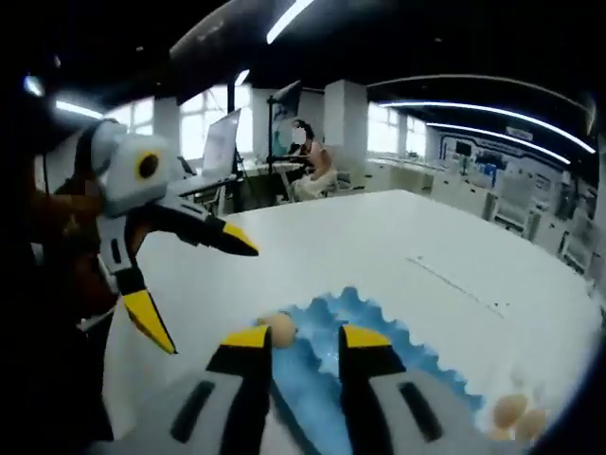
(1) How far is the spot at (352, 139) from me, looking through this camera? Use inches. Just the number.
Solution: 155.6
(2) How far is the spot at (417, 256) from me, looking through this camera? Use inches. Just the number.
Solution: 15.0
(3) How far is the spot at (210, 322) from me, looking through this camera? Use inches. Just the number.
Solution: 9.0
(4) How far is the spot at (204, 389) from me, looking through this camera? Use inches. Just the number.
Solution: 1.8
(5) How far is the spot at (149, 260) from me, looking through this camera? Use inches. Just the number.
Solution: 14.2
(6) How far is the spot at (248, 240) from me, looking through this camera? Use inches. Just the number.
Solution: 8.3
